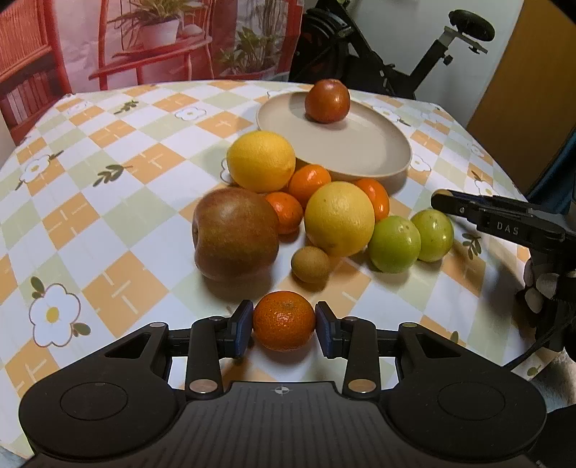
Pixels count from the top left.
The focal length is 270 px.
1. What's the range from the camera to the surface at (175, 136)? (Unit: m) Tell me briefly.
About 0.291 metres.
2. Let me know the depth of the surface at (482, 185). (Unit: m) Answer in a sentence.
It's about 0.335 metres away.
3. How far is the surface at (297, 55) from me, looking through this camera? (Unit: m) Tell me briefly.
1.154 metres from the camera.
4. Camera distance of the surface at (267, 77)? (Unit: m) Tell me briefly.
1.095 metres.
5. Which object, the surface at (197, 388) or the surface at (481, 263), has more distance to the camera? Answer in a sentence.
It would be the surface at (481, 263).
6. I want to know how far the surface at (331, 68) is from the camera. (Unit: m) Tell me briefly.
About 1.127 metres.
